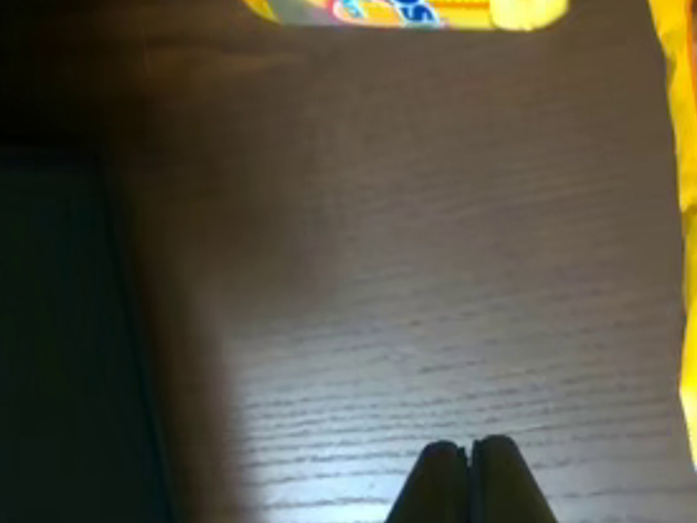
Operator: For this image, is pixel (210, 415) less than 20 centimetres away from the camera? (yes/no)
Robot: No.
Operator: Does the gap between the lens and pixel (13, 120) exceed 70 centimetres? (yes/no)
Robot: No.
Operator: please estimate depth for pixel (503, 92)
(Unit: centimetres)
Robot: Approximately 25.5 centimetres.
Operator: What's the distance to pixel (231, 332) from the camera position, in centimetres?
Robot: Approximately 29.6 centimetres.
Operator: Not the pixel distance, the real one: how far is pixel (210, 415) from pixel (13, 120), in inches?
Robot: Approximately 5.0 inches.
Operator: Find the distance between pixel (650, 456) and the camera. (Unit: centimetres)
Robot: Approximately 25.7 centimetres.
